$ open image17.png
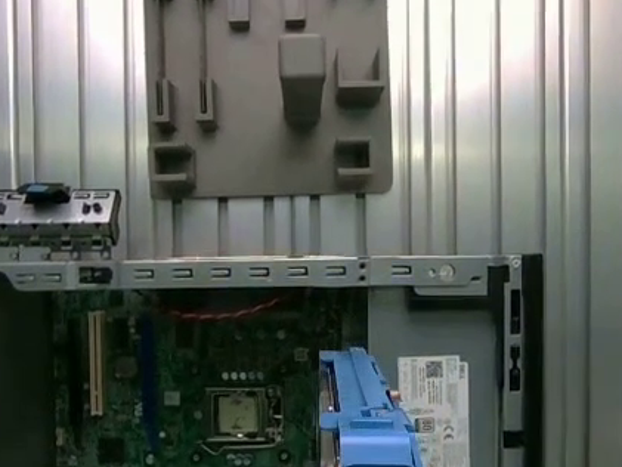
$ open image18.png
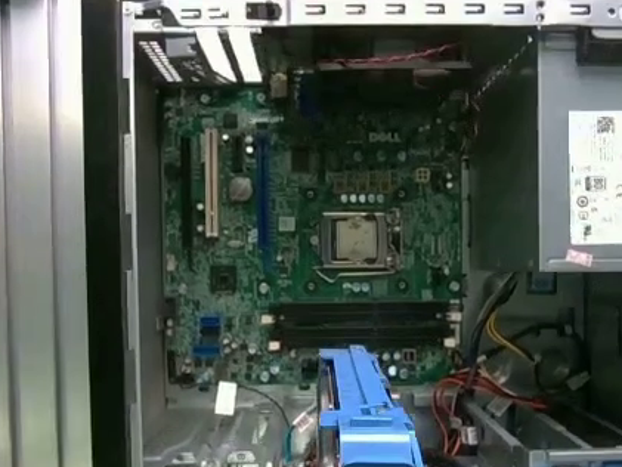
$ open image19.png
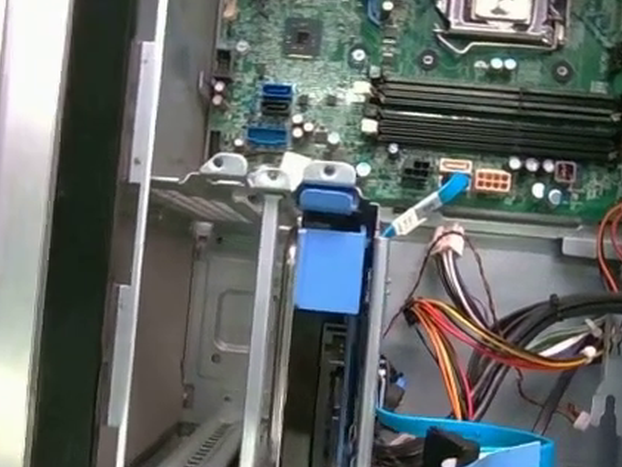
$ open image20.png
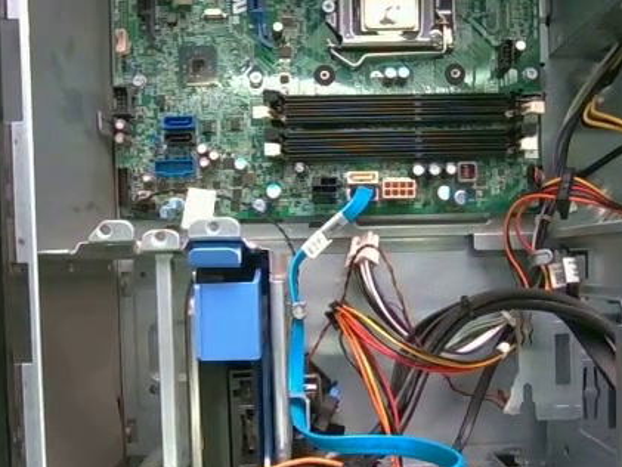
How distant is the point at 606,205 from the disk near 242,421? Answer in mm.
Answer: 218
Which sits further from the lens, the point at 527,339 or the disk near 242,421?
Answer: point at 527,339
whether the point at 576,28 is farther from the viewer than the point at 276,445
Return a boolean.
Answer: True
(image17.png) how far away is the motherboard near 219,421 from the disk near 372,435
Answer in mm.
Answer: 368
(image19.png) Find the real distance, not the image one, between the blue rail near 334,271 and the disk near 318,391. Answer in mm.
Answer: 41
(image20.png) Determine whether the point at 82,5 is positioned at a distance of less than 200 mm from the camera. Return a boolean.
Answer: False
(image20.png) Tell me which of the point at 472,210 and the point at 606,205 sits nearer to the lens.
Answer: point at 606,205
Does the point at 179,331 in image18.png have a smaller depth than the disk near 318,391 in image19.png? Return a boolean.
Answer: False
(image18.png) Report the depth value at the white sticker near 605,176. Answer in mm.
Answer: 341
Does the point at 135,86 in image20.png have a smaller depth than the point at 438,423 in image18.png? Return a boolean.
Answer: True
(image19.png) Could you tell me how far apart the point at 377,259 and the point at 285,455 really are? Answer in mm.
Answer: 73
